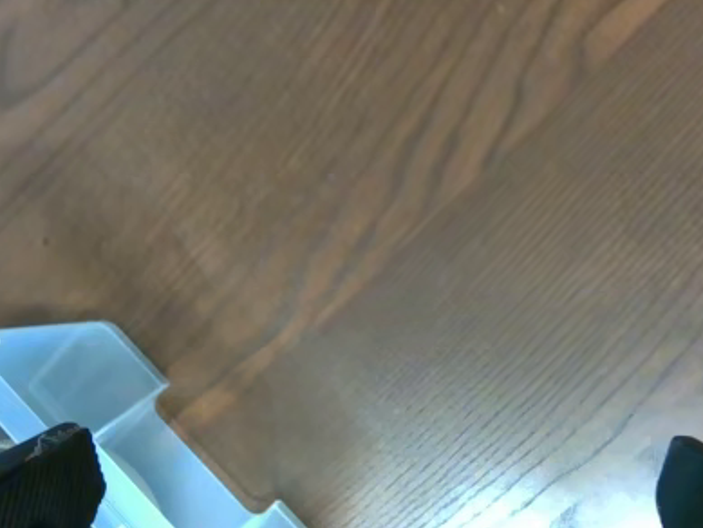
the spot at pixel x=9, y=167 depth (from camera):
41 cm
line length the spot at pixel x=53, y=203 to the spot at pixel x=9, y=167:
4 cm
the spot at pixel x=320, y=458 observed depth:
37 cm
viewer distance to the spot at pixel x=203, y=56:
37 cm
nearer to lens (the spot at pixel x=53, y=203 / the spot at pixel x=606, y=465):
The spot at pixel x=606, y=465
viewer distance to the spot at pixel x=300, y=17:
36 cm
